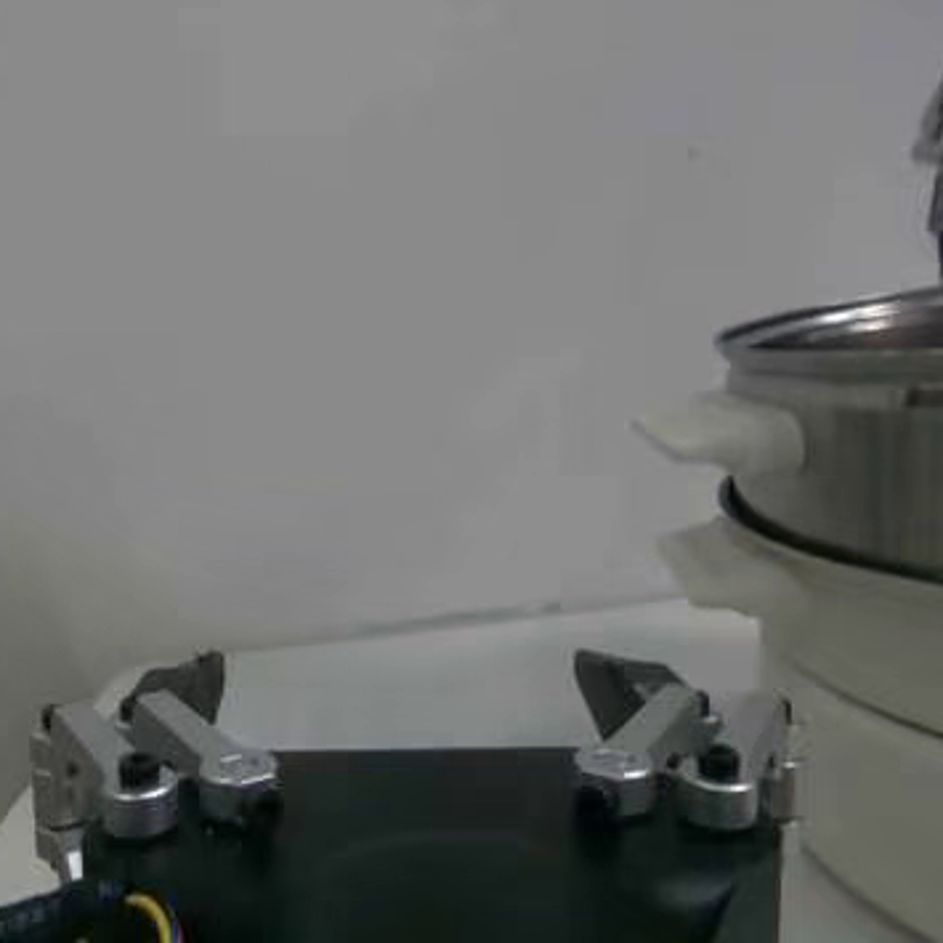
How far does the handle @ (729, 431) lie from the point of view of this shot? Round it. That's 32 cm.
